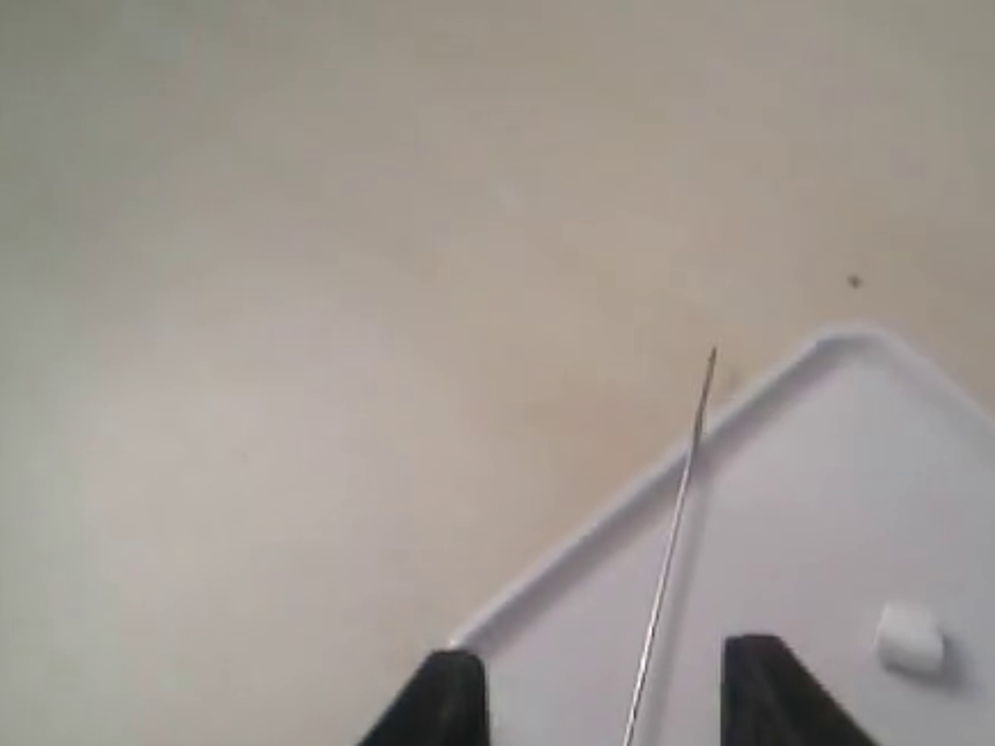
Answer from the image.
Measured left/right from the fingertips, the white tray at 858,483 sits 11.7 cm right.
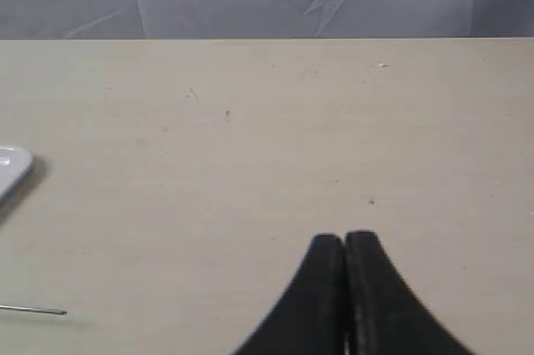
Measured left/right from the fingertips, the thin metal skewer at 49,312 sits 17.0 cm left.
